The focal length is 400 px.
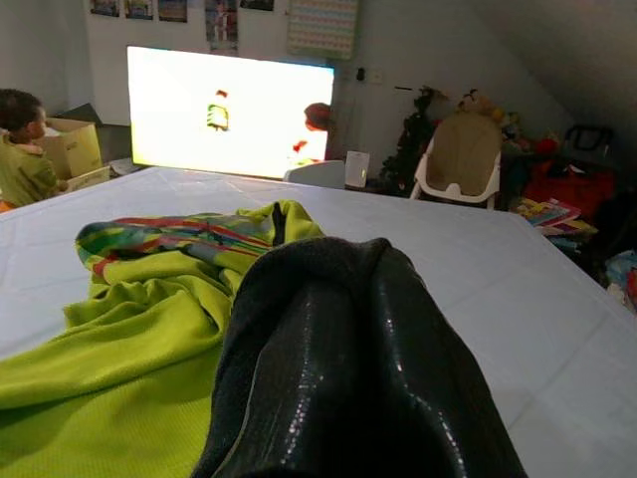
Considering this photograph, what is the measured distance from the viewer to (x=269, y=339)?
7.4 cm

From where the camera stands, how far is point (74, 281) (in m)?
0.321

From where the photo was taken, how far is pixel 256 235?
0.363 metres

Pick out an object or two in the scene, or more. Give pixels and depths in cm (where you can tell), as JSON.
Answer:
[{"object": "black cloth", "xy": [249, 339], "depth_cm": 7.7}, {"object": "bright TV", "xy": [224, 111]}]

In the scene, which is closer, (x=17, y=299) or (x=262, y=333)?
(x=262, y=333)

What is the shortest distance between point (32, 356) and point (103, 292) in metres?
0.076

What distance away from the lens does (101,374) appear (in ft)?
0.689

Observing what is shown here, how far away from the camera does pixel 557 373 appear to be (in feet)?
0.990

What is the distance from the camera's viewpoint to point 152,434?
0.193 m

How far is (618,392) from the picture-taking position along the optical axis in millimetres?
289

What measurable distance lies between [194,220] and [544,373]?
1.023 feet

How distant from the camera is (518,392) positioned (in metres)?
0.277

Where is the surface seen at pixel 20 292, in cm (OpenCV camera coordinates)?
(-22.2, 4.3, 29.9)

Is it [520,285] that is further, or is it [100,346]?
[520,285]

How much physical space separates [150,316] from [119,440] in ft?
0.288

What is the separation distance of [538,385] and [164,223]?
1.070 feet

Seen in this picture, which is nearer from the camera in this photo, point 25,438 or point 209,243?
point 25,438

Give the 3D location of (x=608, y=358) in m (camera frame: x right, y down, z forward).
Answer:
(0.239, 0.102, 0.332)
